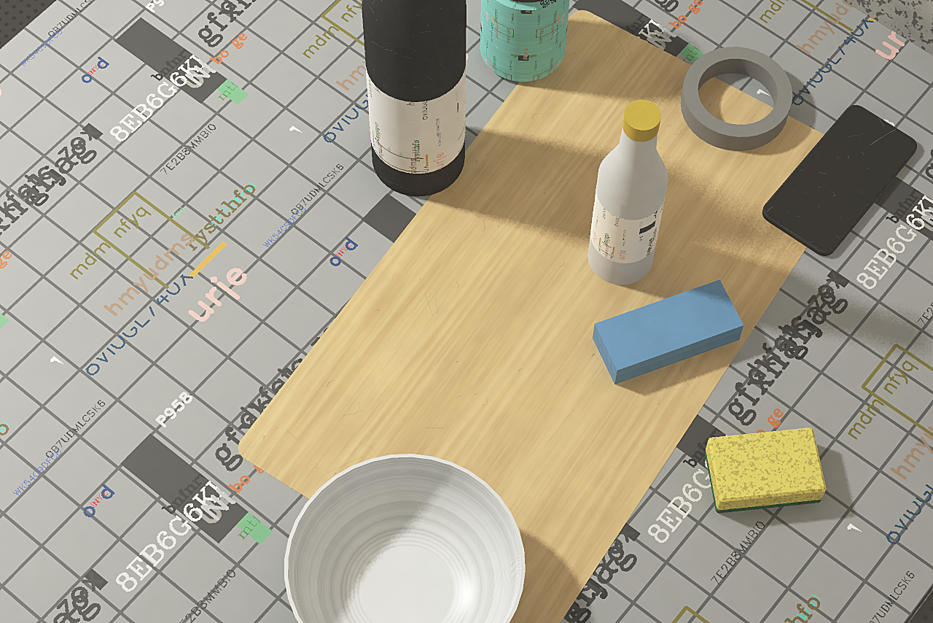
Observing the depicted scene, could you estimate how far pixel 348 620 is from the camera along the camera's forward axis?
1.571 m

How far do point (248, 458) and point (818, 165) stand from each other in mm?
600

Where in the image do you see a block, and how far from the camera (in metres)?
(667,331), 1.677 metres

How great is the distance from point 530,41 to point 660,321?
0.298 m

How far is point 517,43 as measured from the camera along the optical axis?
1.776 meters

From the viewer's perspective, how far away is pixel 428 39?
5.141 ft

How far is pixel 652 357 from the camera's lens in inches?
65.55

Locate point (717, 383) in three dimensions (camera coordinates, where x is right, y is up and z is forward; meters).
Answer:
(0.223, -0.064, 1.685)

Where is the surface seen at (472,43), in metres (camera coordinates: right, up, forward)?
(0.006, 0.263, 1.859)

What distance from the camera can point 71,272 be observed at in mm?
1734

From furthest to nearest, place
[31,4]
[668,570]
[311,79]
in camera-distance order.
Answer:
[31,4], [311,79], [668,570]

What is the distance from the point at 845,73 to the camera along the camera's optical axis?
1.845 m

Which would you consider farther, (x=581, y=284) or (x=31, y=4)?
(x=31, y=4)

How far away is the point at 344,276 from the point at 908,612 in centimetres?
57.8

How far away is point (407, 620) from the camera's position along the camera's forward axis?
1.575 meters

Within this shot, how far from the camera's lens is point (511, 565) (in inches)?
61.43

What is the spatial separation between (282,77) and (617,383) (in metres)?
0.454
